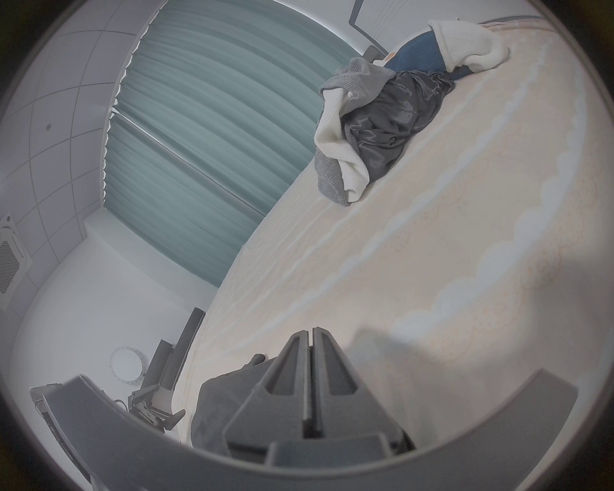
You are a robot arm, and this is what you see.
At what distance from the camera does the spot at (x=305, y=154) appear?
135 cm, roughly.
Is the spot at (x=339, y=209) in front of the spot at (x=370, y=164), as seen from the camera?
nope
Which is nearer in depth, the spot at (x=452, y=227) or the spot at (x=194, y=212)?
That would be the spot at (x=452, y=227).
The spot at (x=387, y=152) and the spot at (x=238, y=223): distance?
~184 cm
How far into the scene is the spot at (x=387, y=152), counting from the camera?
Looks like 17 cm.
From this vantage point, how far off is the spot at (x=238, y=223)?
It's roughly 178 cm from the lens.
